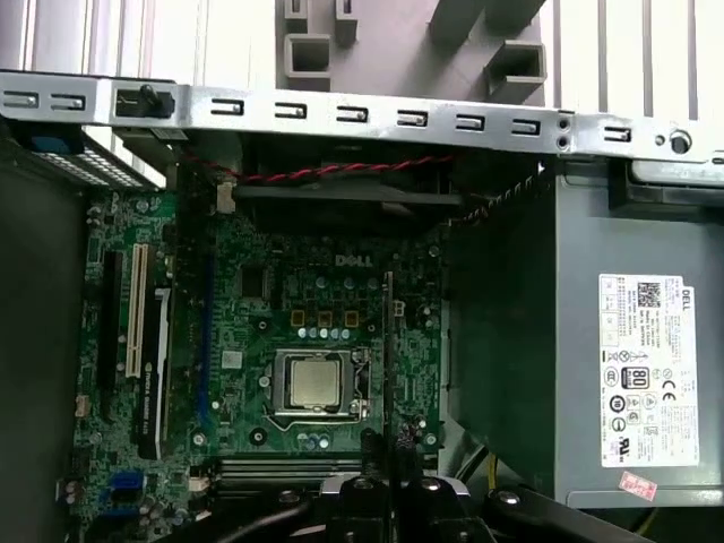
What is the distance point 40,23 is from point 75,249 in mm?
173

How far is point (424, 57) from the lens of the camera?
34.0cm

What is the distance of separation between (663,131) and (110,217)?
1.038ft

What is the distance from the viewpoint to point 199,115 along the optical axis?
157 millimetres

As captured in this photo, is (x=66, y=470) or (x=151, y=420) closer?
(x=151, y=420)

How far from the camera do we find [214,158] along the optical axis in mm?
193

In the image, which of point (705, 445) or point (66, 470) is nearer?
point (705, 445)

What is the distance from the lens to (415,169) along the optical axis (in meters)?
0.178

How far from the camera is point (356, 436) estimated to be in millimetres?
310

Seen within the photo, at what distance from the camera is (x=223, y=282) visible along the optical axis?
12.13 inches

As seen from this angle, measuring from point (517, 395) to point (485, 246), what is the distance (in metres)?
0.088

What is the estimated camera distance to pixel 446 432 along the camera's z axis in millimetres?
326

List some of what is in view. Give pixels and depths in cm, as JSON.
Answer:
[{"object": "chip socket", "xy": [320, 379], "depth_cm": 30.4}]

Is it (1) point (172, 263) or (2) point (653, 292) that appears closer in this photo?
(2) point (653, 292)

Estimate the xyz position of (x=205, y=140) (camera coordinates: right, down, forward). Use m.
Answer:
(-0.059, -0.052, 0.171)

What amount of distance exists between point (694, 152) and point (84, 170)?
11.99 inches

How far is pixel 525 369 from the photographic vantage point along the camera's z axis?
20.6cm

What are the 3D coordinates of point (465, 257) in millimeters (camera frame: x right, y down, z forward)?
(69, -13, 297)
